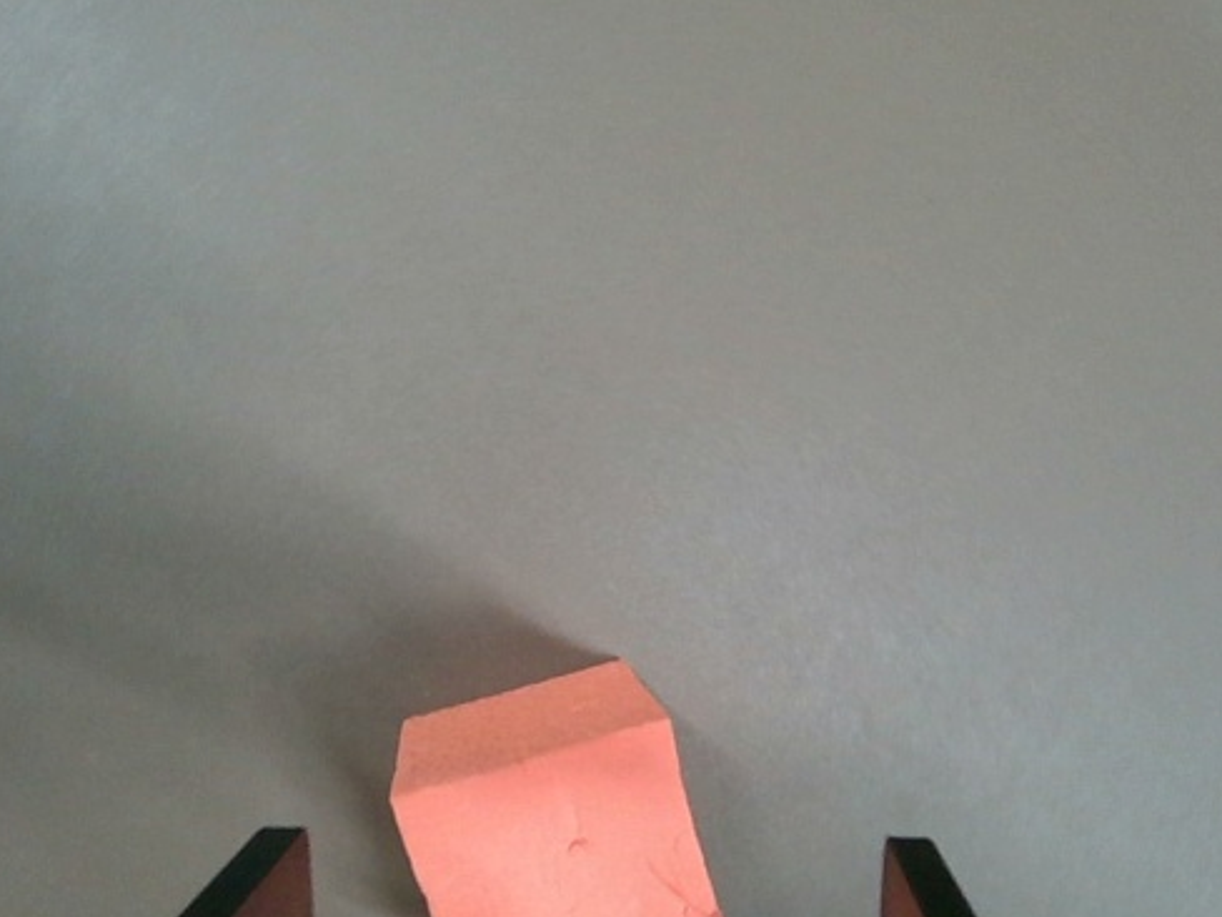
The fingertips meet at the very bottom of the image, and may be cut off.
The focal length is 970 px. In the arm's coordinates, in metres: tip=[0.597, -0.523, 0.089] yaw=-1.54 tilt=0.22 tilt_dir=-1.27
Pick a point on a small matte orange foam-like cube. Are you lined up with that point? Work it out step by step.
Small matte orange foam-like cube: at (537, 797)
Where the gripper would land: (577, 837)
Gap right in the image ≈ -0.008 m
Gap up in the image ≈ 0.008 m
Image right, in the arm's axes = (cos(yaw), sin(yaw)) = (cos(-1.54), sin(-1.54)) = (0.031, -1.000)
Image up, in the arm's axes = (-sin(yaw), cos(yaw)) = (1.000, 0.031)
Move = gap right × image right + gap up × image up = -0.008 × (0.031, -1.000) + 0.008 × (1.000, 0.031) = (0.008, 0.008) m
Target = tip + move = (0.597, -0.523) + (0.008, 0.008) = (0.605, -0.515) m
Length of the move = √(0.008² + 0.008²) = 0.011 m
Lined up (within 0.02 m)? 0.011 < 0.02, so yes
